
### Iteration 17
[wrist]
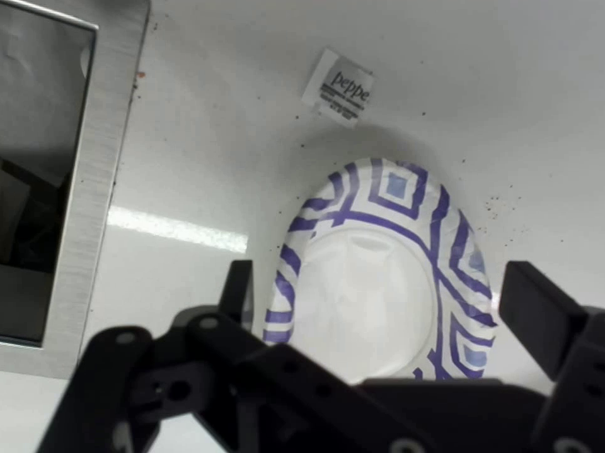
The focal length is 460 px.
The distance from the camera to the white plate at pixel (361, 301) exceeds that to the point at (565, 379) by 167 millimetres.
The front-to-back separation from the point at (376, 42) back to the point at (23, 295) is 53 millimetres.
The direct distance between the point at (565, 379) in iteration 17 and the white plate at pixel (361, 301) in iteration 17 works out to 168 millimetres.

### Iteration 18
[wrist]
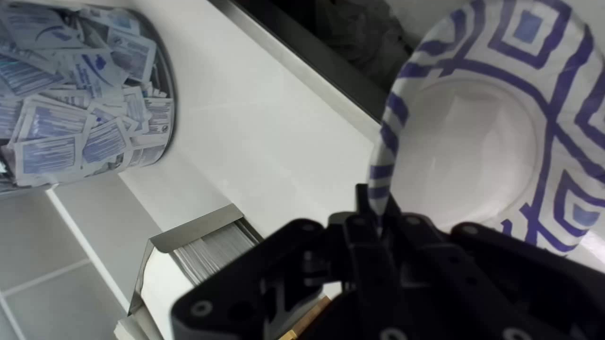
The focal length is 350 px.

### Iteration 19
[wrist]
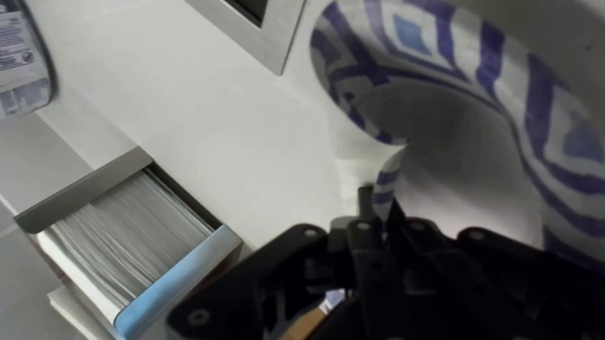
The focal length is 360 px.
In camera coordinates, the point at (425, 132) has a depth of 149 millimetres.

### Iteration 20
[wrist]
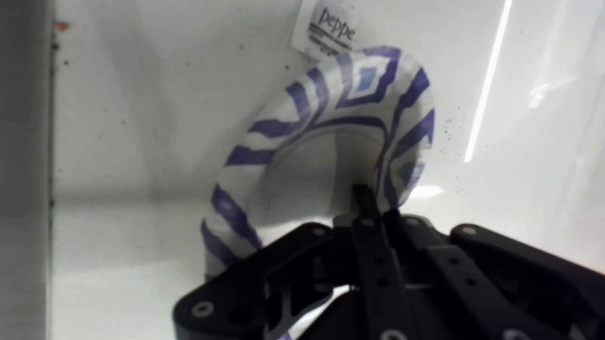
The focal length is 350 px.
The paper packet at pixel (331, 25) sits 141 millimetres from the camera.
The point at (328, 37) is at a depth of 142 millimetres.
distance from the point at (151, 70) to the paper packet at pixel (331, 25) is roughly 72 millimetres
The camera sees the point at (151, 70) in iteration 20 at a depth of 110 millimetres.

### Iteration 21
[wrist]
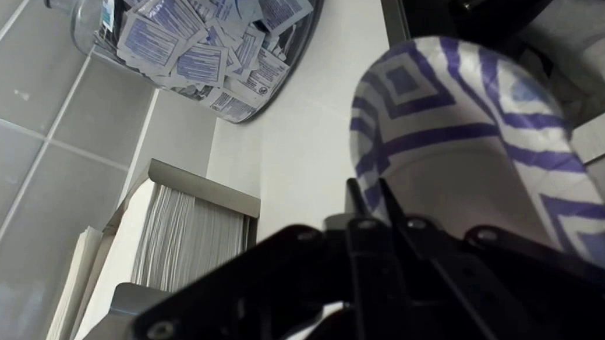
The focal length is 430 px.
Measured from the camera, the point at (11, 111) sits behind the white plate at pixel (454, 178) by 340 millimetres.
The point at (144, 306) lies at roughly 301 millimetres from the camera.

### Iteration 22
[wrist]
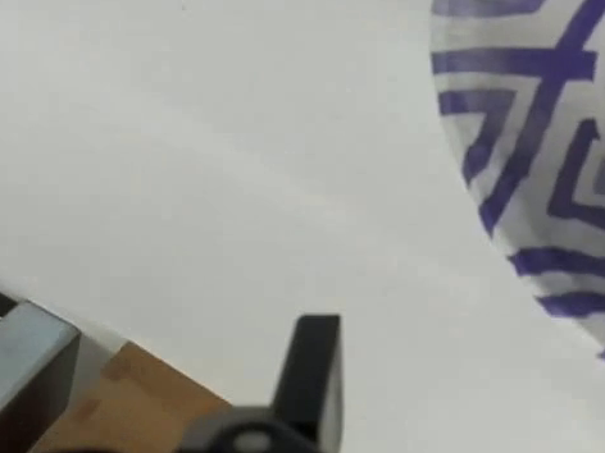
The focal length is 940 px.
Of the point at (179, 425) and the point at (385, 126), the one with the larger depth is the point at (179, 425).
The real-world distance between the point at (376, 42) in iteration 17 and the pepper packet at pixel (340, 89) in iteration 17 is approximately 26 millimetres.
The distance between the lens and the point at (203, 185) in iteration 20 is 130 millimetres.
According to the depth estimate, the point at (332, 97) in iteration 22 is 258 millimetres from the camera.
